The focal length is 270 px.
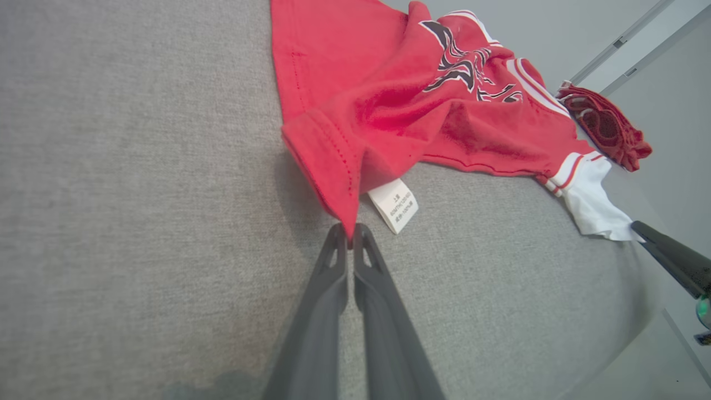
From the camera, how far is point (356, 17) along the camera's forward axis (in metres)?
0.247

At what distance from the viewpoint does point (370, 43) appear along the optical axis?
22.3cm

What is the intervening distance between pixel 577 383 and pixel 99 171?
0.267 metres

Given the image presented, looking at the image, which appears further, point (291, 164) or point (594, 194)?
point (594, 194)

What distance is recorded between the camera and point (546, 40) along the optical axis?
33.88 inches

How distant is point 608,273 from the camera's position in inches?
9.17

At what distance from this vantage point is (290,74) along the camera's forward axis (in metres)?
0.161

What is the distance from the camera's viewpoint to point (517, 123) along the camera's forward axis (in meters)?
0.255

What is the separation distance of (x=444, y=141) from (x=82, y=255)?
7.39 inches

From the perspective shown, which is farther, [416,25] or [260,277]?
[416,25]

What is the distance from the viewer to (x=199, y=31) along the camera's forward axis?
0.152 metres

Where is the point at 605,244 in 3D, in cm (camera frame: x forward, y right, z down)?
(25.3, 23.6, 4.7)

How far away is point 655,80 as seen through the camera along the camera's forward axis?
83.1cm

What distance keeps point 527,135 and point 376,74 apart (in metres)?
0.173

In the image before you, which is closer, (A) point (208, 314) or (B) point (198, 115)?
(A) point (208, 314)

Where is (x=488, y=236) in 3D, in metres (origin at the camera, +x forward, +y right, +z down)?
(0.176, 0.085, 0.027)

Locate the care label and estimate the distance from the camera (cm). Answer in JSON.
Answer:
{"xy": [395, 204], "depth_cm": 14.7}

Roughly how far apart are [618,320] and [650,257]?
0.499 feet
